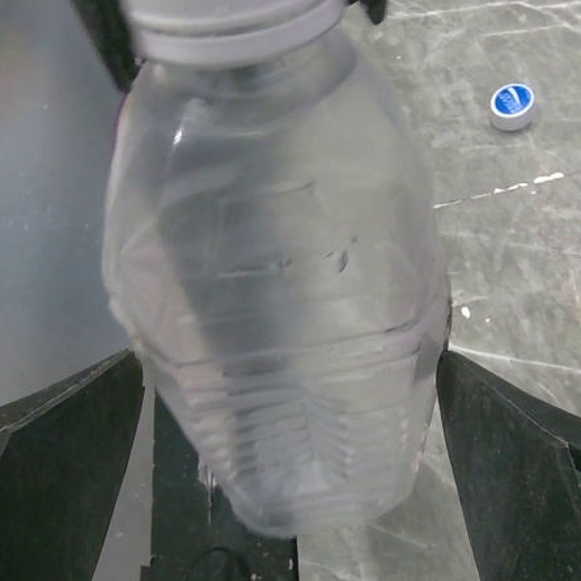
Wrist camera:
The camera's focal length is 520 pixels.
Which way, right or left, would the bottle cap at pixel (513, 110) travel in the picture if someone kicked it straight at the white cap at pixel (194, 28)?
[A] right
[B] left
B
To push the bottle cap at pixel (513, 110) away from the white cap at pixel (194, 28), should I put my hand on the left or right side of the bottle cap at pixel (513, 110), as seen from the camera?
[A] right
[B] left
B
